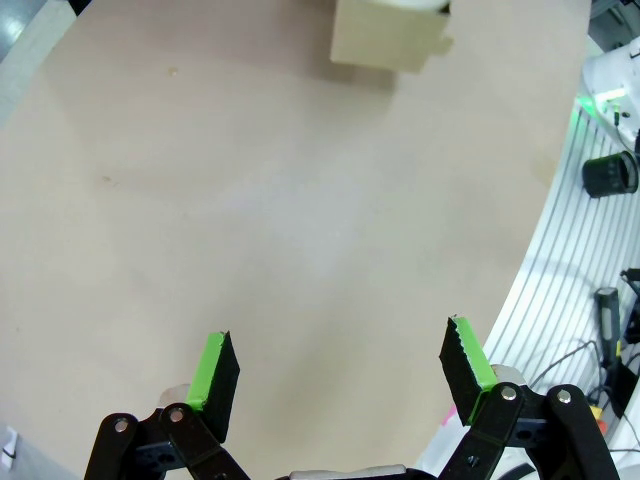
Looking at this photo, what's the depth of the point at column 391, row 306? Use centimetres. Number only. 35.7
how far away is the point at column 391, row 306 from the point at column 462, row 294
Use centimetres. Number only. 8.5
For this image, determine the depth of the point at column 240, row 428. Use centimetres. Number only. 32.8
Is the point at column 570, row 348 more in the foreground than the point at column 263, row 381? No
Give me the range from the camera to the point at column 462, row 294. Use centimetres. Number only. 37.2
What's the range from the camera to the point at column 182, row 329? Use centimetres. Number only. 32.1
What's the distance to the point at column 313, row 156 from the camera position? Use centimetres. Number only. 34.6
